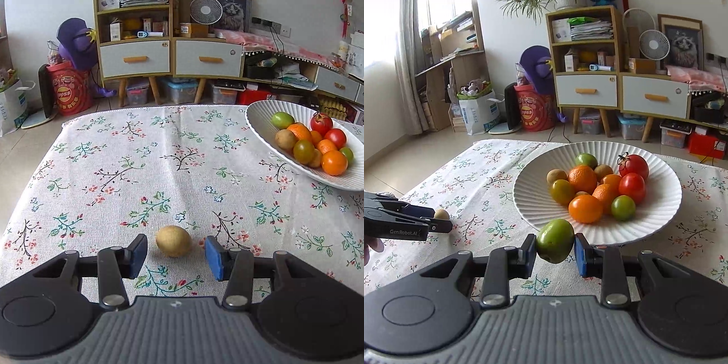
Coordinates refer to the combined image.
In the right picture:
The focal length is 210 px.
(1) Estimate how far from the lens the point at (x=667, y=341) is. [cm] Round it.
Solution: 3
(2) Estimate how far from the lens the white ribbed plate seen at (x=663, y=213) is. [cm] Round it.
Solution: 19
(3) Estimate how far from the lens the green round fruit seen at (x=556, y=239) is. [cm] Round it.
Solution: 13
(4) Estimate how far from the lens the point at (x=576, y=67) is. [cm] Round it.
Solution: 107
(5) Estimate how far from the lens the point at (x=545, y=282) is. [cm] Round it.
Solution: 19
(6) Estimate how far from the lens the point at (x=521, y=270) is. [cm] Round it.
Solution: 9
